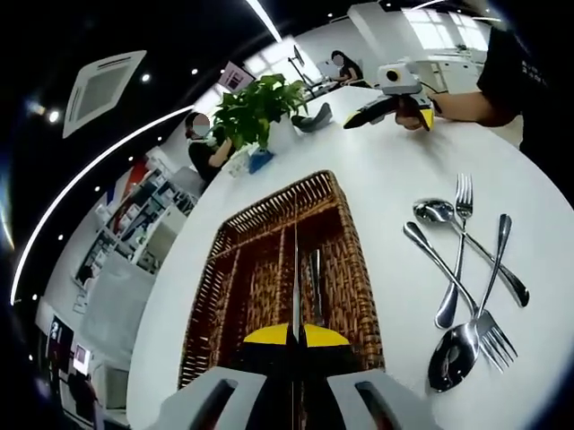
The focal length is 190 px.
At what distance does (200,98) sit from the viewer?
3.34 meters

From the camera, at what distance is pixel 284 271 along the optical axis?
21.3cm

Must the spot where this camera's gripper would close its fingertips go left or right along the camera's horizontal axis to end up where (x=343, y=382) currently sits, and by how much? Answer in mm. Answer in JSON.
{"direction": "right", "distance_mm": 19}

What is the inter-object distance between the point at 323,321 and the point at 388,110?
385 millimetres

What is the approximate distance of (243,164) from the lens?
716 millimetres

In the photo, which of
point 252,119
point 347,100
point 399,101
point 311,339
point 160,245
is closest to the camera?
point 311,339

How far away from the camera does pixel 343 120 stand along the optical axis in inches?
23.17

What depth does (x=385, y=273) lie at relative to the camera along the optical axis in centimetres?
18.6

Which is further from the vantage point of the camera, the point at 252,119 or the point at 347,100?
the point at 347,100

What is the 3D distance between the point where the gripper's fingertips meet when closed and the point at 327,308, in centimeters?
8.5

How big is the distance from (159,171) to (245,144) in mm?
4611

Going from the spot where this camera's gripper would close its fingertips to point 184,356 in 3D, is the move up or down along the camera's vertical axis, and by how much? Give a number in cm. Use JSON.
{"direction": "down", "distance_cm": 12.7}

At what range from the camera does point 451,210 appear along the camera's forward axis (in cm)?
16.8

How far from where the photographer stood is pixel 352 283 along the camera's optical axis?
0.20 meters

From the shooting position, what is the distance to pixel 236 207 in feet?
1.80

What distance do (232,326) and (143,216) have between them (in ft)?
12.62

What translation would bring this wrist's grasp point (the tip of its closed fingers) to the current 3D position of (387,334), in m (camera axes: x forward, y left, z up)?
(0.019, -0.087, -0.045)

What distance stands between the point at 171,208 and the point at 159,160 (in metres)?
2.48

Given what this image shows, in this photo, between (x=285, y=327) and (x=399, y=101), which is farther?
(x=399, y=101)

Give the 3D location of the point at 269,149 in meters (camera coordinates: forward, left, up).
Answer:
(0.665, 0.105, 0.313)

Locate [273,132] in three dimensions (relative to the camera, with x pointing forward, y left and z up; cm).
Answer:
(59.7, 8.1, 35.1)

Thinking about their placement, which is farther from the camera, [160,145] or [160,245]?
[160,145]

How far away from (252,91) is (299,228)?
53.1 centimetres

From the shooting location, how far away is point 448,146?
238mm

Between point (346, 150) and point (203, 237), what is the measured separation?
49.2cm

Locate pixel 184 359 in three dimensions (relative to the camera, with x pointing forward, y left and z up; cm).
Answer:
(18.7, 16.0, -18.2)

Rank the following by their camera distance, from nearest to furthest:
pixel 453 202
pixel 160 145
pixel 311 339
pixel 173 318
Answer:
1. pixel 311 339
2. pixel 453 202
3. pixel 173 318
4. pixel 160 145
